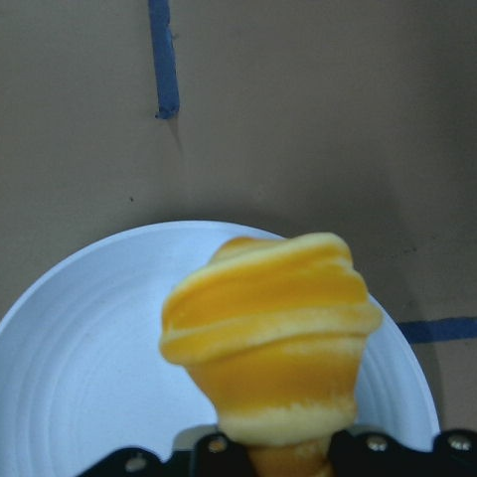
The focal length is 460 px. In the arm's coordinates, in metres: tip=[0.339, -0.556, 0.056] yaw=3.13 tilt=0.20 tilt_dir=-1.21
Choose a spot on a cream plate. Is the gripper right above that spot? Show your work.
Cream plate: pixel (73, 385)
Spot straight below the gripper: (262, 404)
Gap right in the image ≈ -0.090 m
Gap up in the image ≈ -0.005 m, after correcting for the viewing angle (in raw pixels, the point is above the landing spot)
Image right, in the arm's axes = (cos(yaw), sin(yaw)) = (cos(3.13), sin(3.13)) = (-1.000, 0.012)
Image up, in the arm's axes = (-sin(yaw), cos(yaw)) = (-0.012, -1.000)
Move = gap right × image right + gap up × image up = -0.090 × (-1.000, 0.012) + (-0.005) × (-0.012, -1.000) = (0.090, 0.004) m
Goal = tip + move = (0.339, -0.556) + (0.090, 0.004) = (0.429, -0.552) m
Distance to move = √(0.090² + 0.004²) = 0.090 m
Lined up (within 0.02 m)? 0.090 ≥ 0.02, so no
